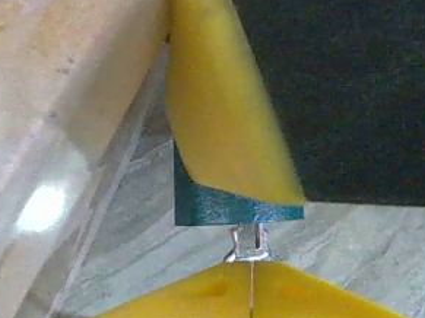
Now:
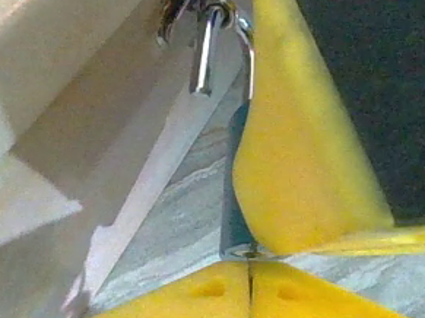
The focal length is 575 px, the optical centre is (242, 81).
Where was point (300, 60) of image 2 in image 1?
moved
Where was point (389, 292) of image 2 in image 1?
[326, 269]
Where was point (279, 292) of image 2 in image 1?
moved
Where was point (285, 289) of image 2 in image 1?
moved
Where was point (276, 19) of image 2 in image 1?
moved
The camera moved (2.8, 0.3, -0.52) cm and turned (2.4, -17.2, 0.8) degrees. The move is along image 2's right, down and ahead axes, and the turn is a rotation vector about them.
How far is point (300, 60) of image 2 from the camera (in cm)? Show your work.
Same point in image 1: it moved, so can't triangulate
Depth: about 6.2 cm
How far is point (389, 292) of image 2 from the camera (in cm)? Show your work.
Same point in image 1: (326, 269)
Lens distortion: small
Without the rotation = (326, 269) rotated by (-2.4, 17.2, -0.8) degrees = (523, 314)
Disparity in x = 523 - 389 = 134 px
Pixels from centre = 523 - 242 = 281 px
Depth = (focal length * move right - pixels from centre * move ahead) / disparity = (575 * 2.8 - 281 * (-0.52)) / 134 = (1610 - (-146.12)) / 134 = 1756.12 / 134 = 13.1 cm
